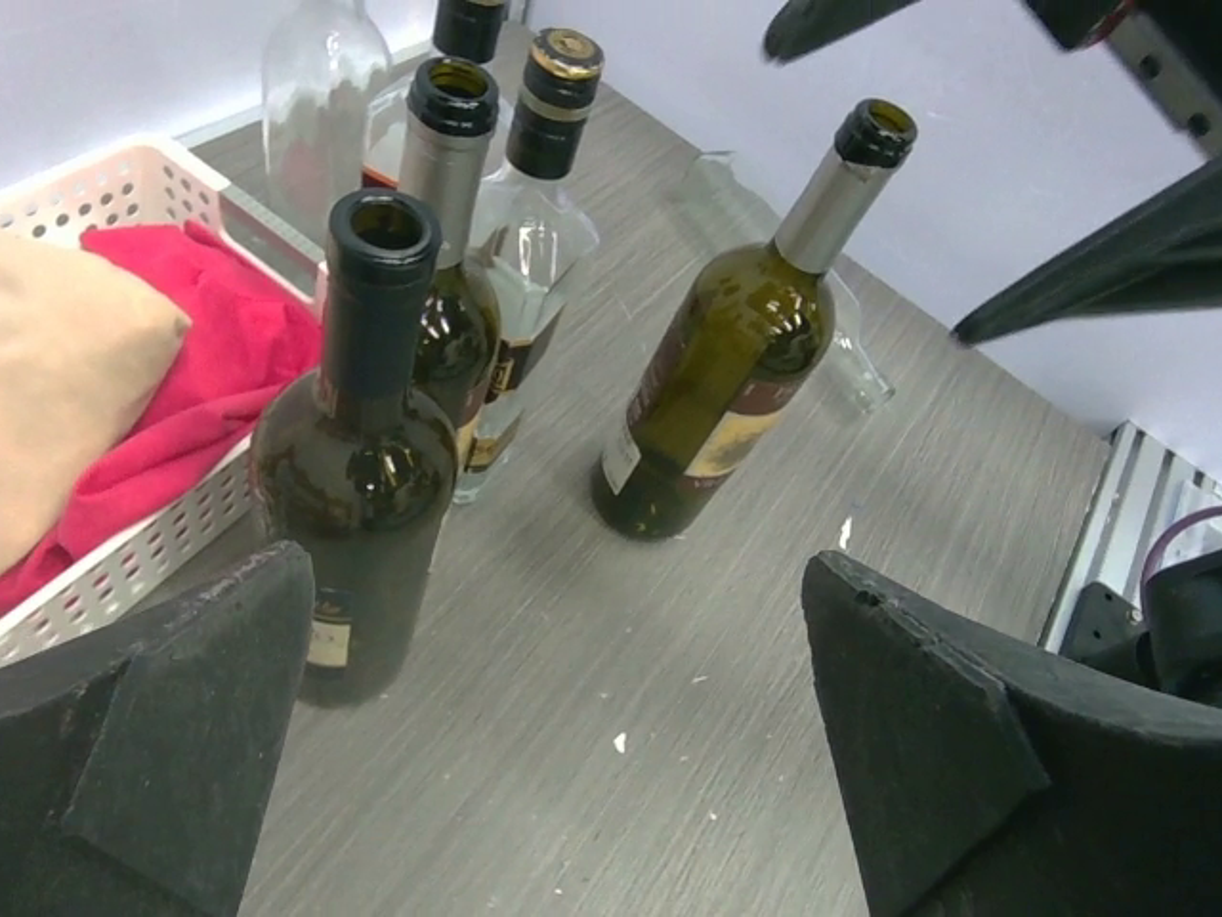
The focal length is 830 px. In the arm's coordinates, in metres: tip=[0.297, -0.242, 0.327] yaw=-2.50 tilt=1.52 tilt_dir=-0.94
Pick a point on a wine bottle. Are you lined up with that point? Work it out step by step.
Wine bottle: pixel (453, 86)
Going straight down, the gripper lands at: (406, 882)
Gap right in the picture ≈ -0.033 m (measured parallel to the ground, though from here the point appears right of the landing spot)
Gap up in the picture ≈ 0.180 m
Picture right, in the arm's axes = (cos(yaw), sin(yaw)) = (cos(-2.50), sin(-2.50)) = (-0.801, -0.598)
Picture up, in the arm's axes = (-sin(yaw), cos(yaw)) = (0.598, -0.801)
Move = gap right * picture right + gap up * picture up = -0.033 * (-0.801, -0.598) + 0.180 * (0.598, -0.801) = (0.134, -0.124) m
Goal = tip + move = (0.297, -0.242) + (0.134, -0.124) = (0.431, -0.366) m
Distance to move = sqrt(0.134^2 + (-0.124)^2) = 0.183 m
Lined up (within 0.02 m)? 0.183 >= 0.02, so no
